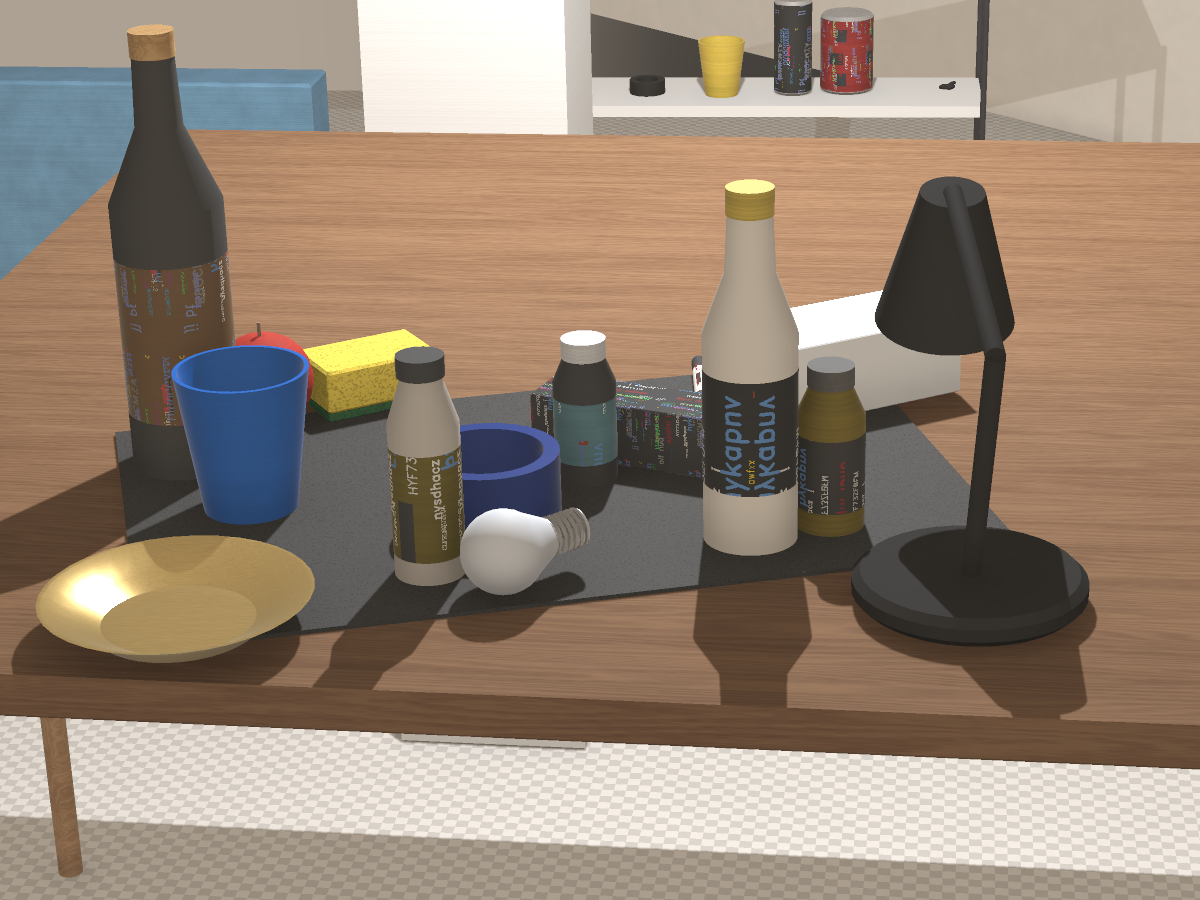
Query: How far from the bottle at x=831, y=450 is the spot at x=789, y=411?
Result: 0.05m
Query: Estimate the distance from the camera to the cup at x=245, y=429.
Result: 1.64m
Query: Quick check: how far is the spot at x=730, y=331 from the cup at x=245, y=429?
Result: 0.32m
Query: What distance is the bottle at x=831, y=450 from the camera at?
Result: 1.61m
Query: When you look at this picture and think about how far things are from the camera, which would you say is nearer, the spot at x=522, y=688 or the spot at x=519, y=872?
Result: the spot at x=522, y=688
Query: How far from the camera would you say the spot at x=814, y=267 is?
Result: 2.14m
